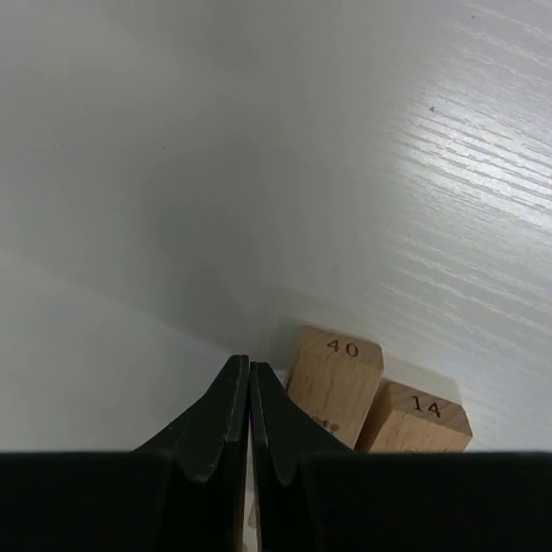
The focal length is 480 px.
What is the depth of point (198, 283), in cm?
14.6
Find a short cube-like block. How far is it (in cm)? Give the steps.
Position in the image: (410, 420)
Opposite edges: (370, 413), (466, 445)
Size in pixels = sqrt((466 - 370)^2 + (445 - 413)^2) = 101 px
Physical size: about 2.8 cm
Distance from the camera = focal length * physical size / size in pixels = 480 * 2.8 / 101 = 13.3 cm
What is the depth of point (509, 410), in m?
0.145
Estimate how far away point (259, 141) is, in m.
0.127
